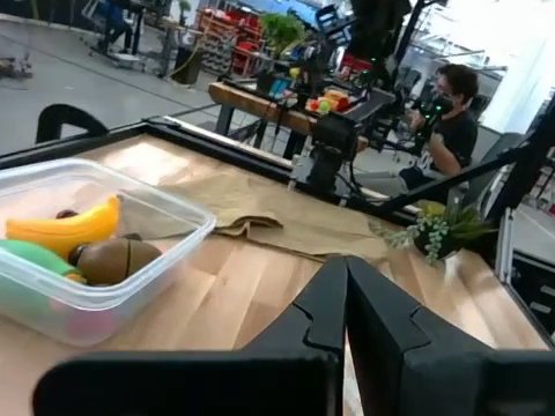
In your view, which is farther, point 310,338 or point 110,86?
point 110,86

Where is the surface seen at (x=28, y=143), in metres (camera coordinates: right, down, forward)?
(-1.617, -0.419, 2.615)

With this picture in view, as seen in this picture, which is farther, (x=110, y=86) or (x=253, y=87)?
(x=110, y=86)

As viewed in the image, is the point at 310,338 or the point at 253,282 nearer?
the point at 310,338

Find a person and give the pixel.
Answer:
(451, 110)

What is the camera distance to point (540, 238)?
3602mm

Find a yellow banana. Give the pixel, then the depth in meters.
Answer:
(64,225), 0.344 meters

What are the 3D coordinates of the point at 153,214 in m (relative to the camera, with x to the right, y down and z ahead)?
(-0.129, 0.007, 0.410)

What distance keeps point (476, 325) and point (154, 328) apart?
0.401 metres

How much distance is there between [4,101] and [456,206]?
3564 mm

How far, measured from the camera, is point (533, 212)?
4.368 metres

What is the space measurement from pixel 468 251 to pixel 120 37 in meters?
5.628

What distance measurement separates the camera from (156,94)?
4.591 m

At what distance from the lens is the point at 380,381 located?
0.227ft

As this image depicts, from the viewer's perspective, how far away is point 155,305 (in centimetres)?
34.3

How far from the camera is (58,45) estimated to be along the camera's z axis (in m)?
5.053

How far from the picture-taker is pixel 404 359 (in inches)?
2.22

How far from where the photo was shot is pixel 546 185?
13.949 ft

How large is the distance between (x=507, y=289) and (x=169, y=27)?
5286mm
